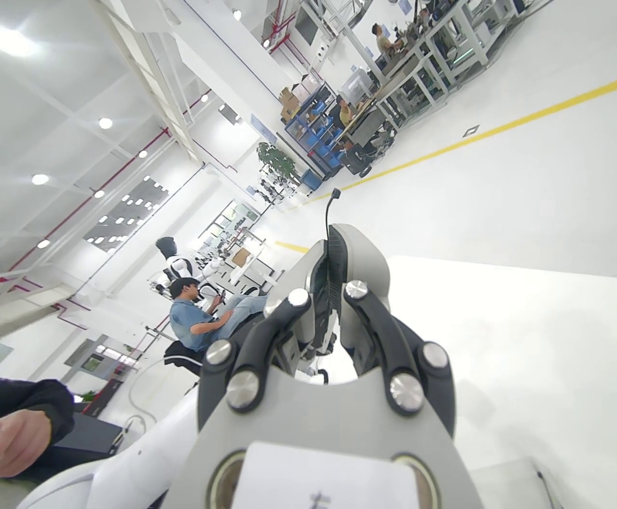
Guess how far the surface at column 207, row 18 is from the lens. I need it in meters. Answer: 3.740
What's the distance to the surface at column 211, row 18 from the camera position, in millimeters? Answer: 3761
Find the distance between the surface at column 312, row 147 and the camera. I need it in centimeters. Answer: 486.2
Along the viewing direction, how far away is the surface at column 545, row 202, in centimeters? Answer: 112.6
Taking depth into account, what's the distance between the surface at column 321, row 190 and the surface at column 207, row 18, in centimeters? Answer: 362.9
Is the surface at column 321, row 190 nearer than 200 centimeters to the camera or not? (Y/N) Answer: N
